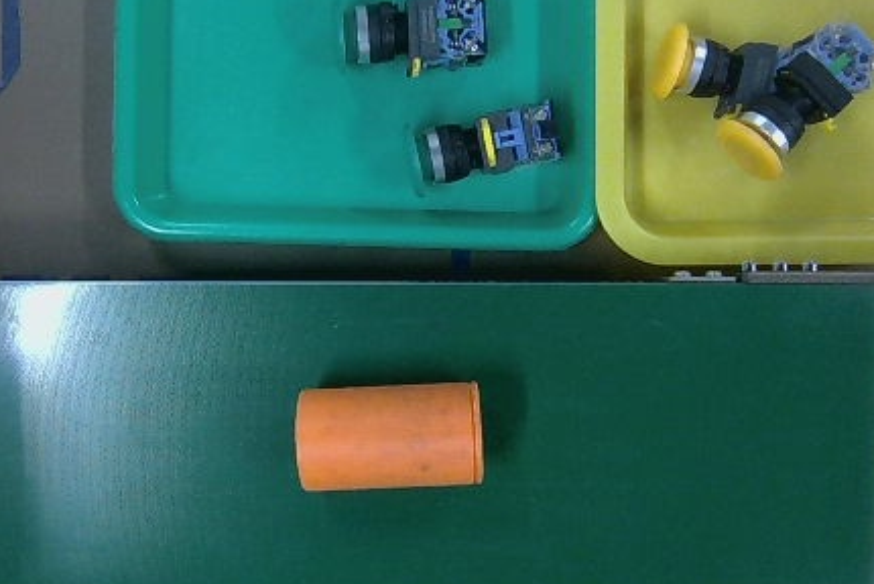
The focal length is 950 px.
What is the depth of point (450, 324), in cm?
44.2
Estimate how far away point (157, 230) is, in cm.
48.6
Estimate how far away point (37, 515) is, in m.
0.45
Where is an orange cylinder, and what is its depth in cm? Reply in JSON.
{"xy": [413, 436], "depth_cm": 41.8}
